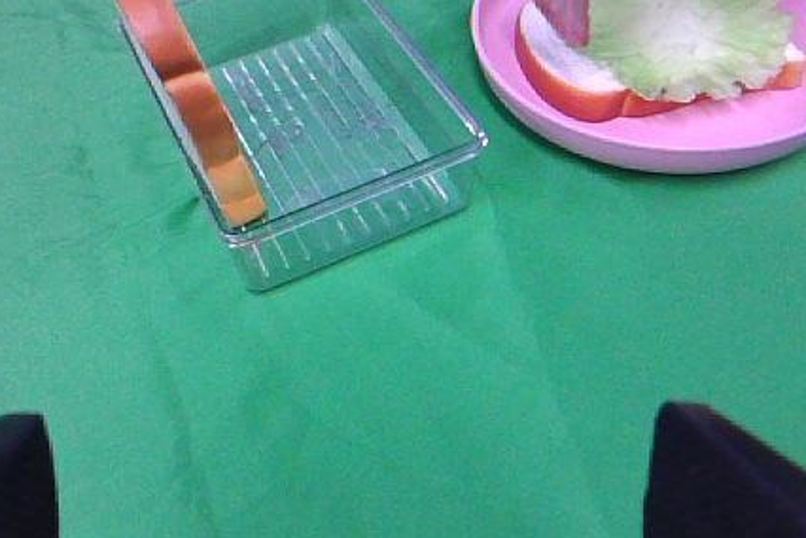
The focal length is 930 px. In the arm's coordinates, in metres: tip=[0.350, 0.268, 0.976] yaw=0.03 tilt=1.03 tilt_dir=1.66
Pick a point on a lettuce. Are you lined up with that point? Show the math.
Lettuce: at (685, 27)
Where the gripper would land, going straight down: below the image
Gap right in the image ~ 0.167 m
Gap up in the image ~ 0.348 m
Image right, in the arm's axes = (cos(yaw), sin(yaw)) = (cos(0.03), sin(0.03)) = (1.000, 0.030)
Image up, in the arm's axes = (-sin(yaw), cos(yaw)) = (-0.030, 1.000)
Move = gap right * image right + gap up * image up = 0.167 * (1.000, 0.030) + 0.348 * (-0.030, 1.000) = (0.157, 0.353) m
Goal = tip + move = (0.350, 0.268) + (0.157, 0.353) = (0.507, 0.621) m
Distance to move = sqrt(0.157**2 + 0.353**2) = 0.386 m
Lined up (within 0.02 m)? 0.386 >= 0.02, so no
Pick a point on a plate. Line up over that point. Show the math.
Plate: at (744, 131)
Where the gripper would land, going straight down: below the image
Gap right in the image ~ 0.187 m
Gap up in the image ~ 0.289 m
Image right, in the arm's axes = (cos(yaw), sin(yaw)) = (cos(0.03), sin(0.03)) = (1.000, 0.030)
Image up, in the arm's axes = (-sin(yaw), cos(yaw)) = (-0.030, 1.000)
Move = gap right * image right + gap up * image up = 0.187 * (1.000, 0.030) + 0.289 * (-0.030, 1.000) = (0.178, 0.295) m
Goal = tip + move = (0.350, 0.268) + (0.178, 0.295) = (0.528, 0.563) m
Distance to move = sqrt(0.178**2 + 0.295**2) = 0.345 m
Lined up before moving (within 0.02 m)? 0.345 >= 0.02, so no
